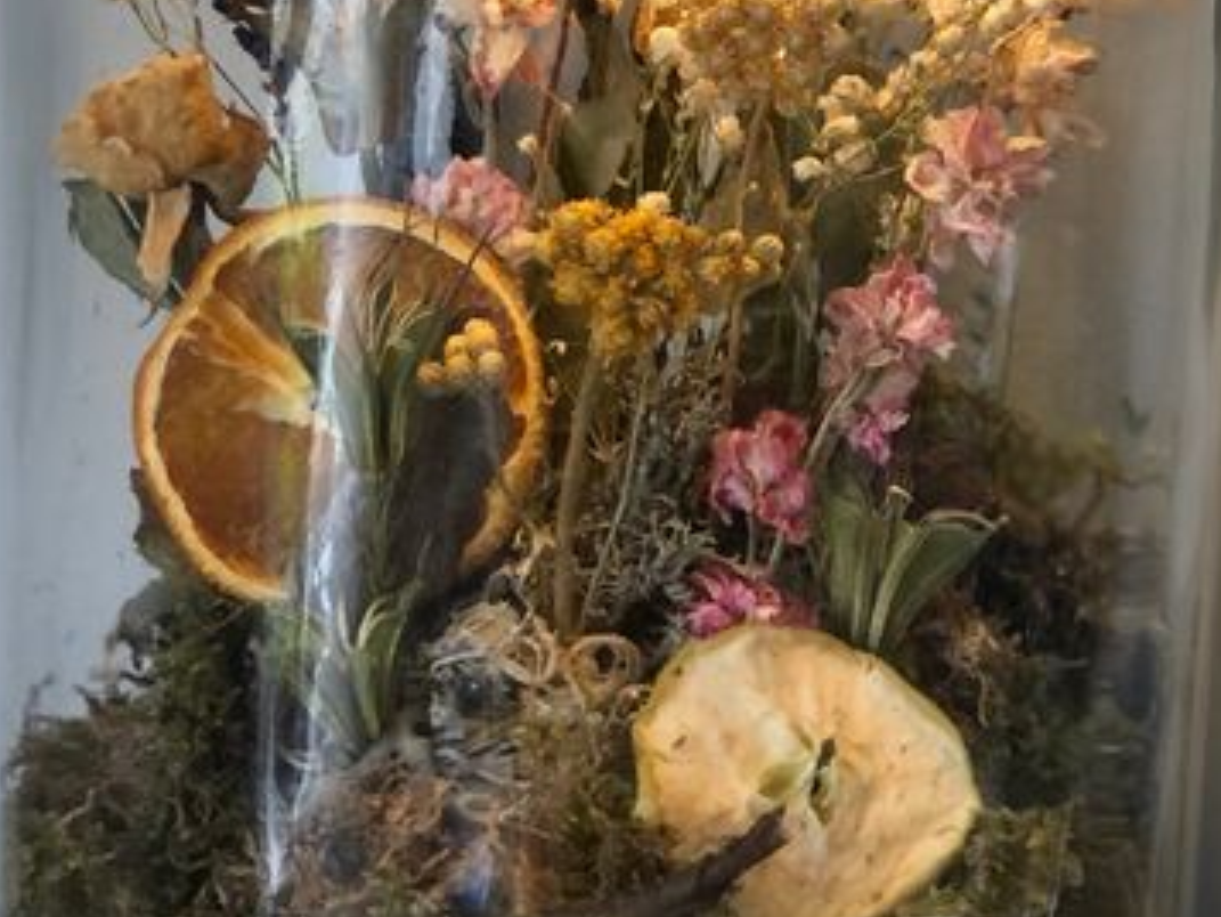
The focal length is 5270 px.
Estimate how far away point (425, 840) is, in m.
0.67
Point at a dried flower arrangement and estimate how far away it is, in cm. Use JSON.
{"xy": [596, 504], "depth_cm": 67.4}
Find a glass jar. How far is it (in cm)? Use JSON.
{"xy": [617, 203], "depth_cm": 67.9}
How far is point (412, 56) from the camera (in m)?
0.68
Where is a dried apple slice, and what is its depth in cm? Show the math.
Location: (812, 771)
Endpoints: (668, 668), (925, 884)
Size in pixels = sqrt((925 - 668)^2 + (884 - 668)^2) = 336 px
Actual size ≈ 4.3 cm
Distance from the camera = focal length * actual size / size in pixels = 5270 * 4.3 / 336 = 67.4 cm
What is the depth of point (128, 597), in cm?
72.5
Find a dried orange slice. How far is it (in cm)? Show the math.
Location: (336, 398)
Endpoints: (141, 477), (528, 323)
Size in pixels = sqrt((528 - 141)^2 + (477 - 323)^2) = 417 px
Actual size ≈ 5.3 cm
Distance from the camera = focal length * actual size / size in pixels = 5270 * 5.3 / 417 = 67.0 cm
